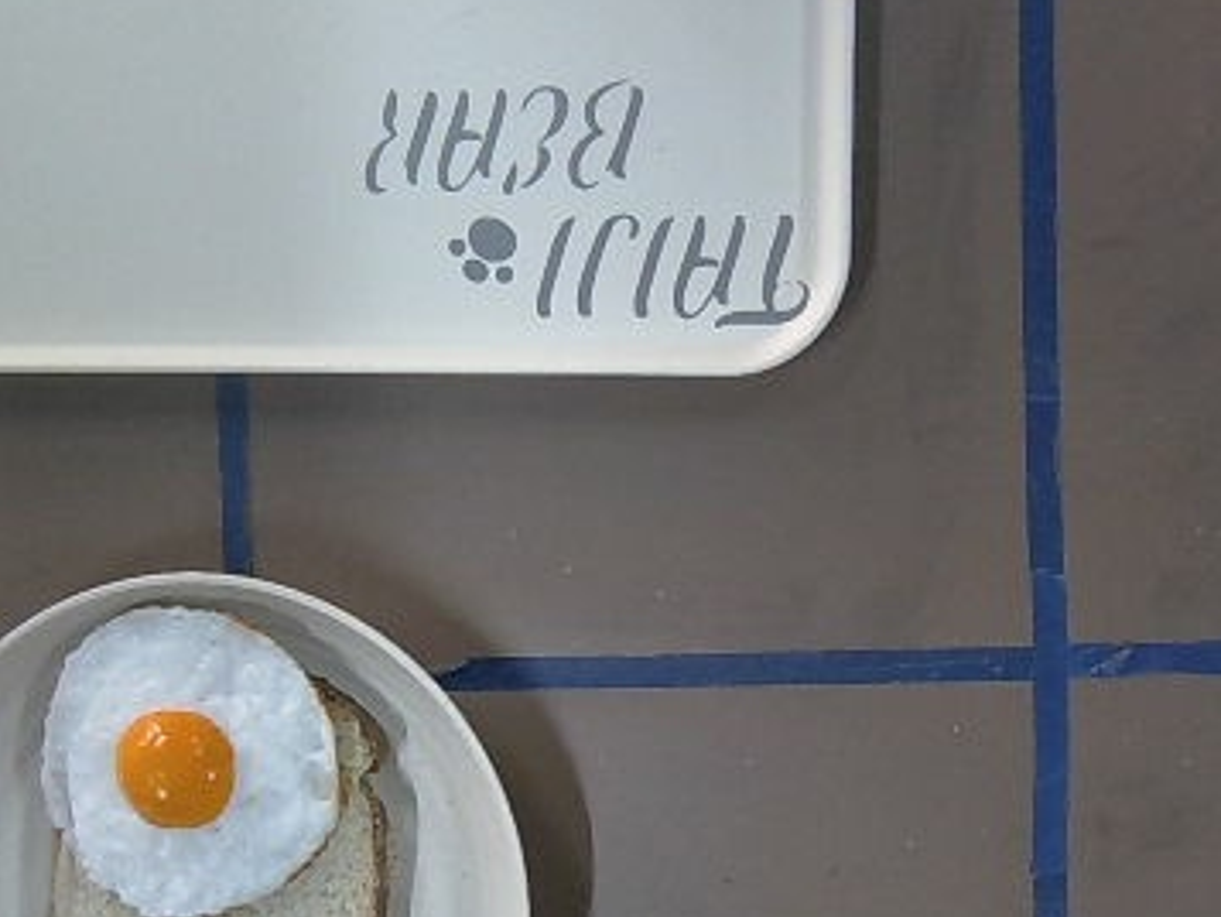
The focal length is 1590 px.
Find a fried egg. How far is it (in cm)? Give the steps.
Pixel: (186, 751)
Endpoints: (42, 763), (333, 763)
Size in the image = 333 - 42 = 291 px
Real size ≈ 8.9 cm
Depth = focal length * real size / size in the image = 1590 * 8.9 / 291 = 48.6 cm
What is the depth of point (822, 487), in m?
0.465
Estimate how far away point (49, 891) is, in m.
0.492
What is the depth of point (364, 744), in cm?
46.8
